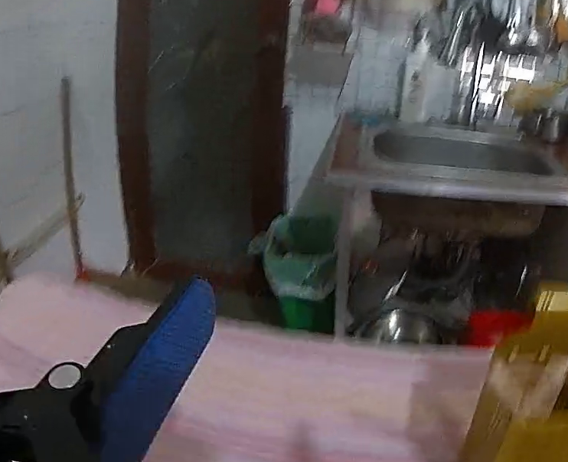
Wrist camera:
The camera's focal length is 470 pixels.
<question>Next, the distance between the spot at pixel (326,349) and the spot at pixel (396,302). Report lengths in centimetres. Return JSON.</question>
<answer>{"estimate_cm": 93.7}</answer>
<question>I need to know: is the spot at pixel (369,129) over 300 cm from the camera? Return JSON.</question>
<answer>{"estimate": false}</answer>
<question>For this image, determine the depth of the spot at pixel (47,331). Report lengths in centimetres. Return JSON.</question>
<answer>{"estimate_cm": 45.3}</answer>
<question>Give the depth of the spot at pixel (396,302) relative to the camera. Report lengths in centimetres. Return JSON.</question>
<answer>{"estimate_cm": 135.6}</answer>
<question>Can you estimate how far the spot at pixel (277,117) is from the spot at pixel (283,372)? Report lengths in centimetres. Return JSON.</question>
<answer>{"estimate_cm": 119.5}</answer>
